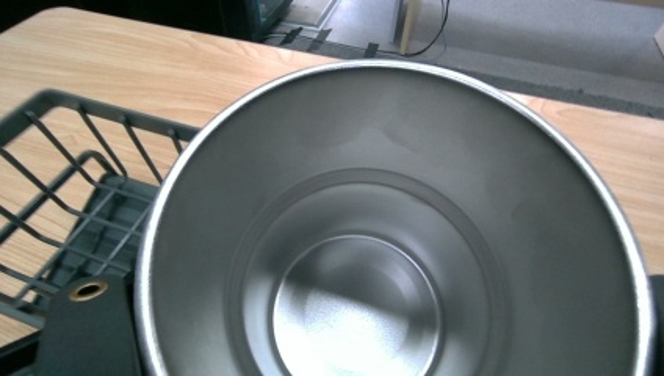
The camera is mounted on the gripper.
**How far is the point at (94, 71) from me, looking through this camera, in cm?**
35.5

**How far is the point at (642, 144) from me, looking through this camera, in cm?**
28.9

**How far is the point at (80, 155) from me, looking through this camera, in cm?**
19.6

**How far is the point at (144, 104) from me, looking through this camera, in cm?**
32.4

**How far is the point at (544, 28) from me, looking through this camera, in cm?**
163.3

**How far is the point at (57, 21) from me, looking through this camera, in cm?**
41.3

